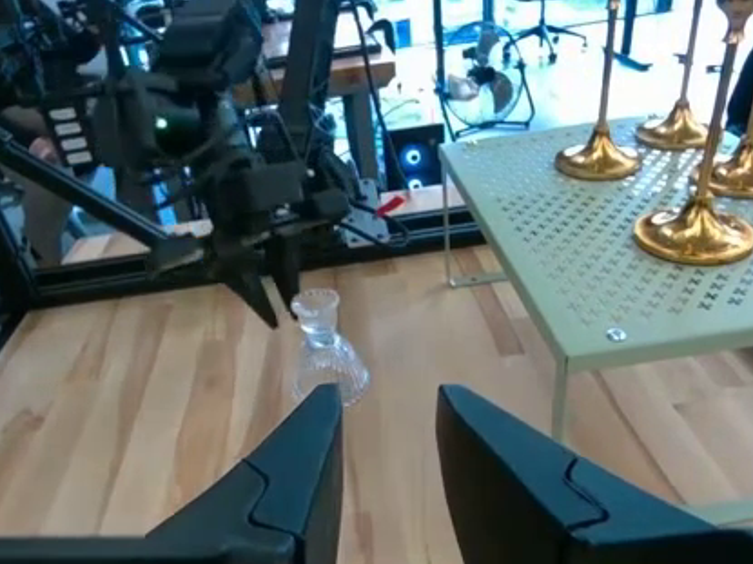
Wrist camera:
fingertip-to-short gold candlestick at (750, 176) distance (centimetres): 41
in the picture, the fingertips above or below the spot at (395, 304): below
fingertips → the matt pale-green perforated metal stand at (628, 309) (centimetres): 25
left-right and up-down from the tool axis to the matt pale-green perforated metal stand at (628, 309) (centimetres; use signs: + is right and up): [14, -5]
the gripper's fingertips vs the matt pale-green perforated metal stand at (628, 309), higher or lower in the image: lower
